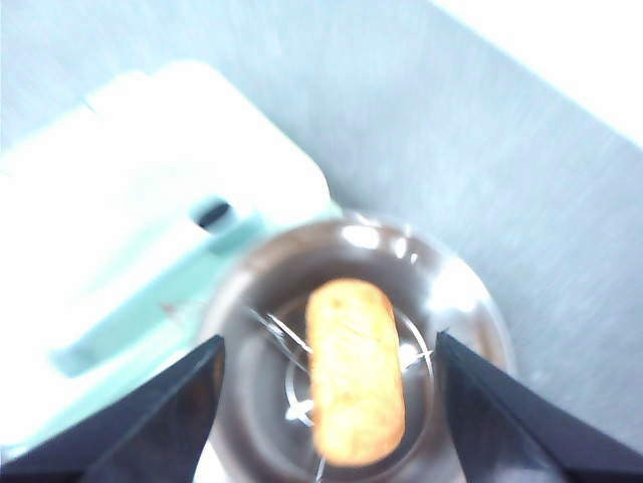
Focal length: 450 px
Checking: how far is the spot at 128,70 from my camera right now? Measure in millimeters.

464mm.

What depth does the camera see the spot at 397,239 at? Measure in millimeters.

242mm.

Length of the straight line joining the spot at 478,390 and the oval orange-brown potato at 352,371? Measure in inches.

5.4in.

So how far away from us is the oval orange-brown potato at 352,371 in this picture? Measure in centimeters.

22.3cm.

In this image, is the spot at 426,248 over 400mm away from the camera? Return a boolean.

False

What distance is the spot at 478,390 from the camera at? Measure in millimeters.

91mm.

